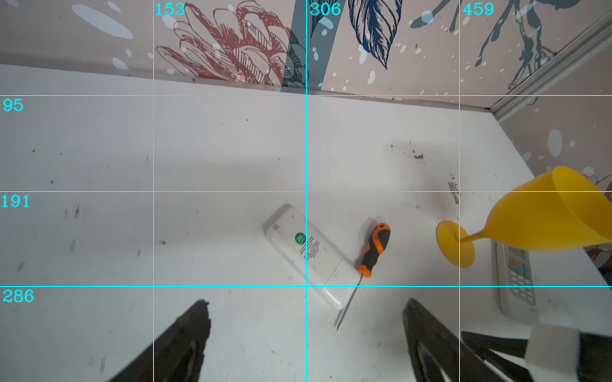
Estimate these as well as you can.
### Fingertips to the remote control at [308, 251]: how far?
The remote control at [308, 251] is 0.185 m away.

